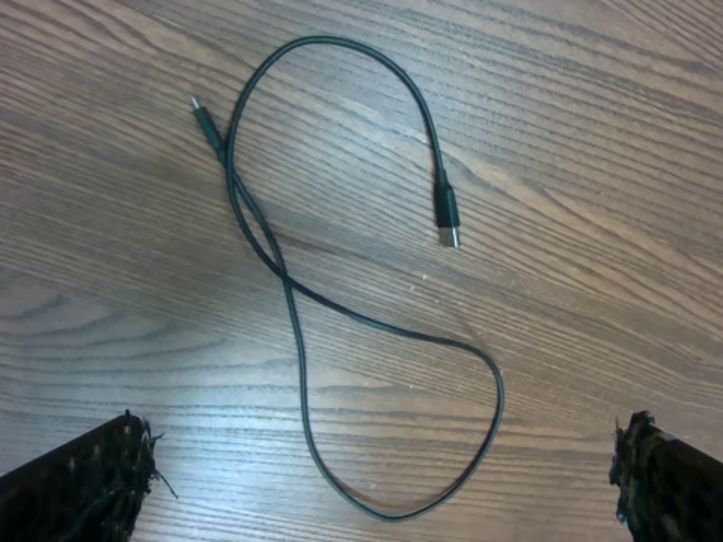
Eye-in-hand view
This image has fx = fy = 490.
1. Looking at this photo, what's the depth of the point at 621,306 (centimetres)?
35.7
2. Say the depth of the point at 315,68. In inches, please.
11.1
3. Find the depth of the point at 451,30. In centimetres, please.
28.8
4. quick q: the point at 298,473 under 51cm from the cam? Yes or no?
yes
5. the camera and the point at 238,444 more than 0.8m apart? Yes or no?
no
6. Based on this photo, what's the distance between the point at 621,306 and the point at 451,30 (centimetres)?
23.2
